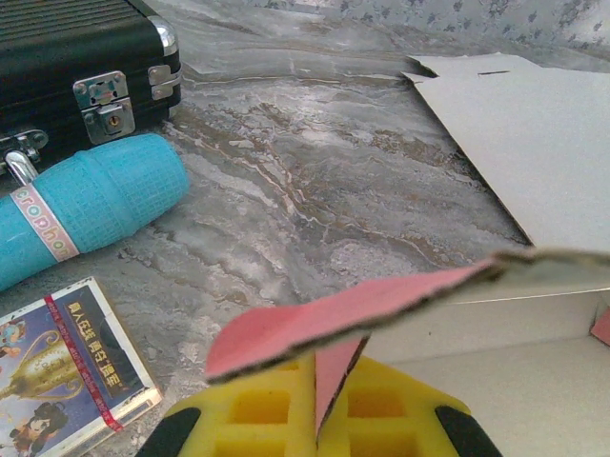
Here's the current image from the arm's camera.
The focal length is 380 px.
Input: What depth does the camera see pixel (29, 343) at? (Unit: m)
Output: 0.142 m
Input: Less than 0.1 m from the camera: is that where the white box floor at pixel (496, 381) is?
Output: No
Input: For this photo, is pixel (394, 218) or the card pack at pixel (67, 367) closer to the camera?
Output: The card pack at pixel (67, 367)
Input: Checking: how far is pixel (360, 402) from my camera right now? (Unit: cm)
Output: 7.1 cm
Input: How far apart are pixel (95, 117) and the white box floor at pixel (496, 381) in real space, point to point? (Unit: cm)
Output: 25.4 cm
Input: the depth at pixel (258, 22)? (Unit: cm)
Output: 36.0 cm
